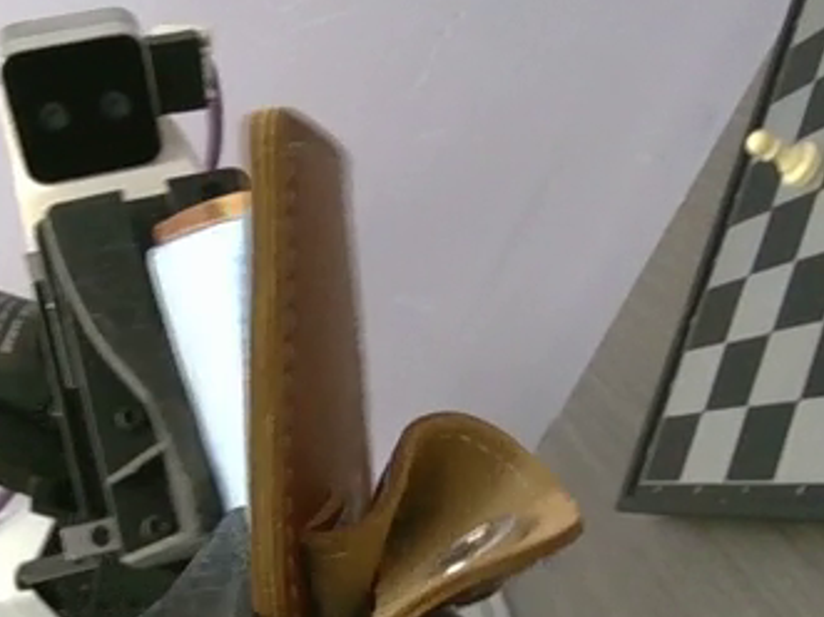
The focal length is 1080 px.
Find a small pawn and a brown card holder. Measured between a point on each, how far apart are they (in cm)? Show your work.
Small pawn: at (795, 157), depth: about 49.6 cm
Brown card holder: at (387, 551), depth: about 10.9 cm
Gap in the image plane: about 24.6 cm
Depth gap = 49.6 - 10.9 = 38.7 cm
Straight-line distance = sqrt(gap in the image plane^2 + depth gap^2) = sqrt(24.6^2 + 38.7^2) = 45.9 cm
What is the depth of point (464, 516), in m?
0.106
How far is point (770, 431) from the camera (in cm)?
44.7
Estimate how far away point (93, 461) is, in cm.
30.0
